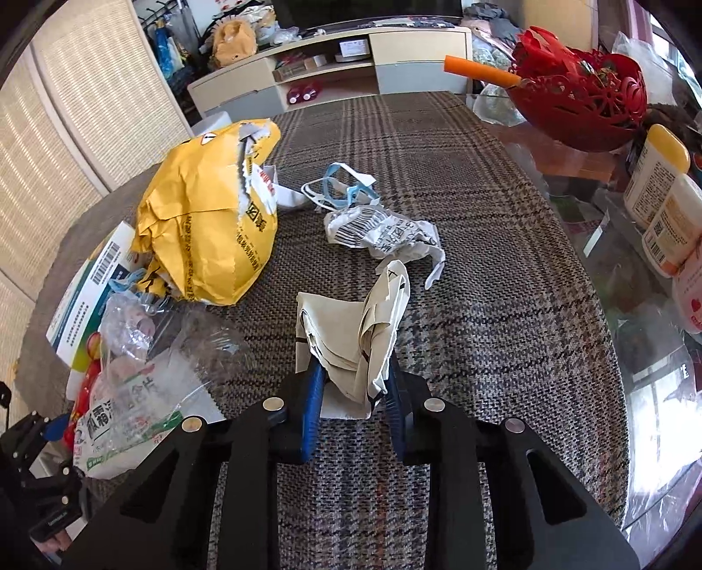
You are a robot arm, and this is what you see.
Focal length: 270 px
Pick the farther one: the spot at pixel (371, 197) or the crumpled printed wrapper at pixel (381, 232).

The spot at pixel (371, 197)

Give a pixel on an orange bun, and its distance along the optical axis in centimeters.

Not in frame

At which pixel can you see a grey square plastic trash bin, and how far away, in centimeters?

No grey square plastic trash bin visible

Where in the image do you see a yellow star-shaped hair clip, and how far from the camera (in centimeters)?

No yellow star-shaped hair clip in this image

